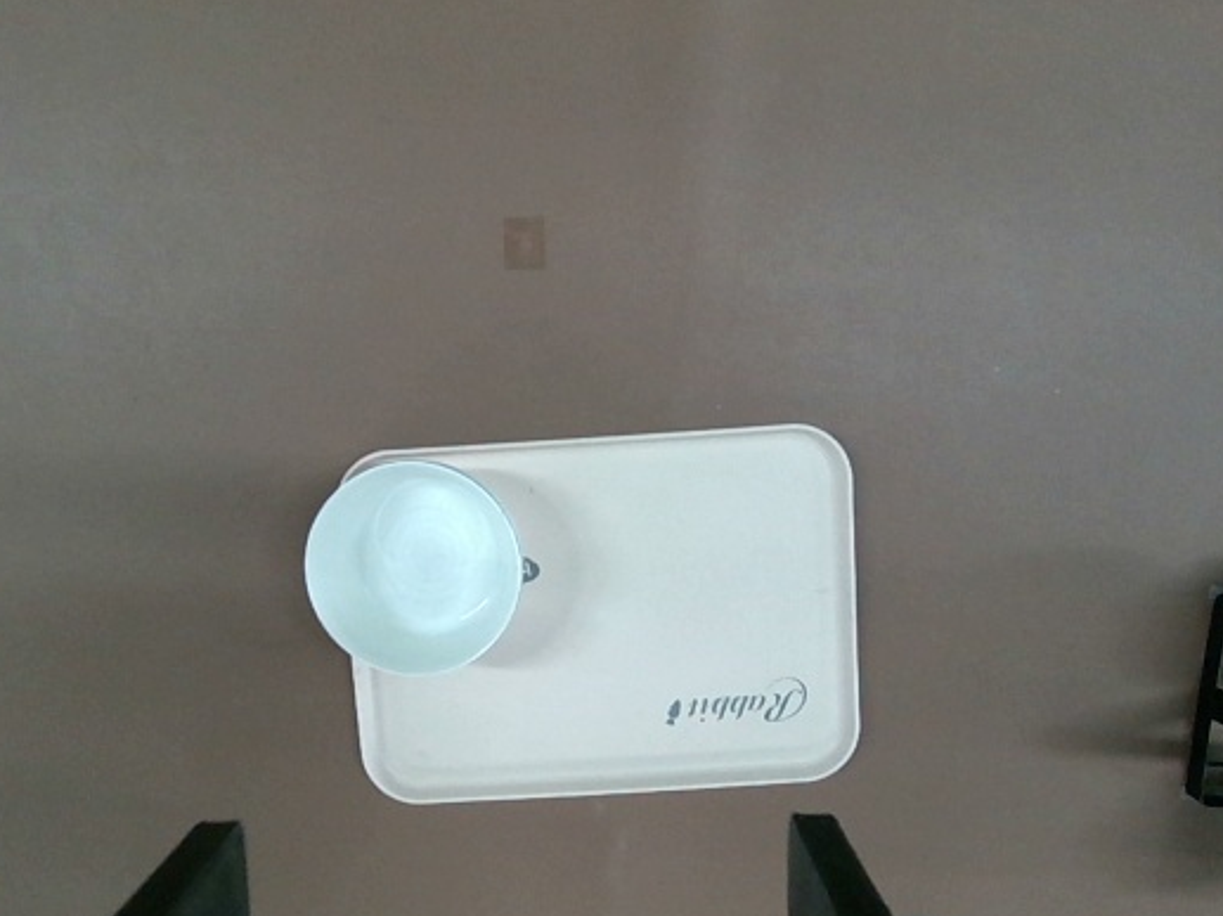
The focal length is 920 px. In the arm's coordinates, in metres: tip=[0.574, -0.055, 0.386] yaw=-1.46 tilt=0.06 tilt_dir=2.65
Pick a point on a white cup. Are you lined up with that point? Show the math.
White cup: pixel (417, 566)
Going straight down, the gripper lands at: (585, 503)
Offset right in the image ≈ -0.100 m
Offset up in the image ≈ -0.034 m
Image right, in the arm's axes = (cos(yaw), sin(yaw)) = (cos(-1.46), sin(-1.46)) = (0.111, -0.994)
Image up, in the arm's axes = (-sin(yaw), cos(yaw)) = (0.994, 0.111)
Move = offset right · image right + offset up · image up = -0.100 · (0.111, -0.994) + (-0.034) · (0.994, 0.111) = (-0.045, 0.096) m
Target = tip + move = (0.574, -0.055) + (-0.045, 0.096) = (0.529, 0.041) m
Length of the move = √((-0.045)² + 0.096²) = 0.106 m
Lined up (within 0.02 m)? 0.106 ≥ 0.02, so no
